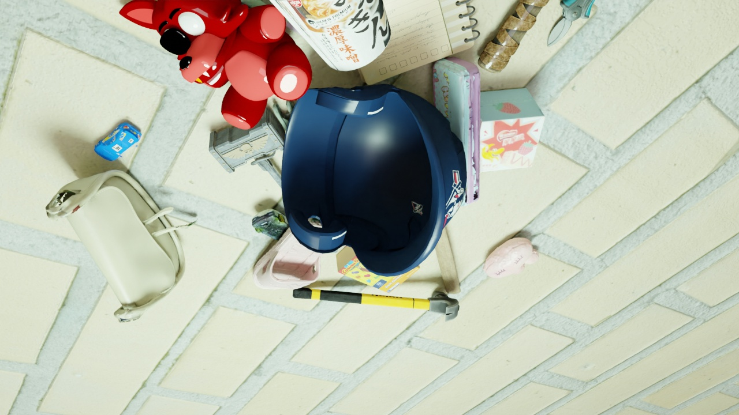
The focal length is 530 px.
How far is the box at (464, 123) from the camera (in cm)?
75.4
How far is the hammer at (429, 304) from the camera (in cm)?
102.2
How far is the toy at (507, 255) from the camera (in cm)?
103.1
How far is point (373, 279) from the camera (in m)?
0.96
